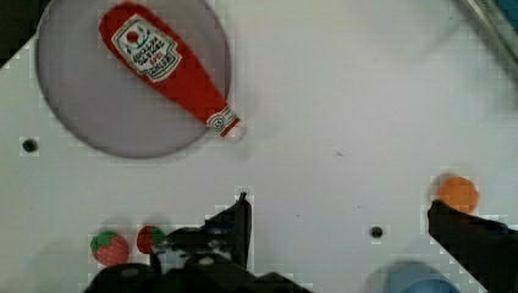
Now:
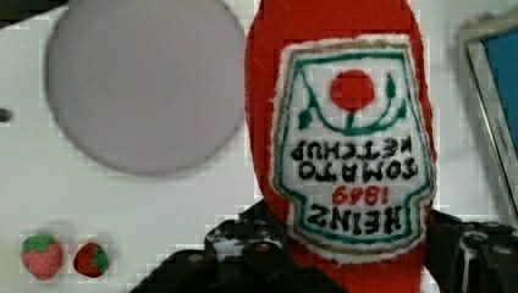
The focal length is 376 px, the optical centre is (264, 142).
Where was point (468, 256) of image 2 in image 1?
on the gripper
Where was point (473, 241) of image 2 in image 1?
on the gripper
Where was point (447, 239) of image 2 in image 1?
on the gripper
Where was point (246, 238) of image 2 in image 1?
on the gripper
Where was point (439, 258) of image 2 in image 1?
on the gripper
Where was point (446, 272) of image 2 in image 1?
on the gripper
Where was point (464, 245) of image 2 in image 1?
on the gripper
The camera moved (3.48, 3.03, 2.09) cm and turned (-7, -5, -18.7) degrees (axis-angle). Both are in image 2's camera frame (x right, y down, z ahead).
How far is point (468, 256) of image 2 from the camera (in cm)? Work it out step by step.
Match in image 1: it moves with the camera, so can't triangulate
Depth by eye ~ 11.6 cm
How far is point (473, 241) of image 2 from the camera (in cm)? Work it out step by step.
Match in image 1: it moves with the camera, so can't triangulate
Depth by eye ~ 11.9 cm
